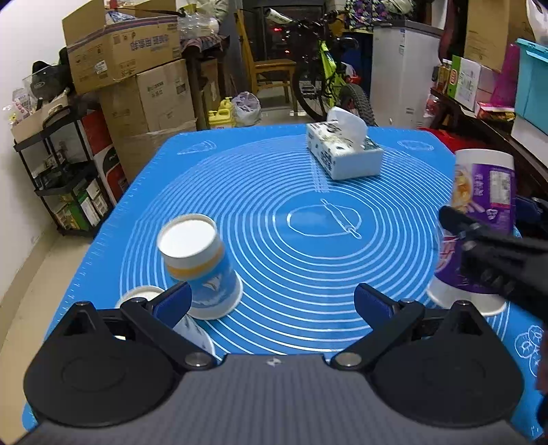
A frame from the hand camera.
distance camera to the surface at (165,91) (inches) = 35.9
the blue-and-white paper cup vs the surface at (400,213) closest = blue-and-white paper cup
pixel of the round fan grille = Can't see any round fan grille
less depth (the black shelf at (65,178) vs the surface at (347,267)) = surface at (347,267)
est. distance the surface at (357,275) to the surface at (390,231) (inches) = 3.4
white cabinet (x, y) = (404,68)
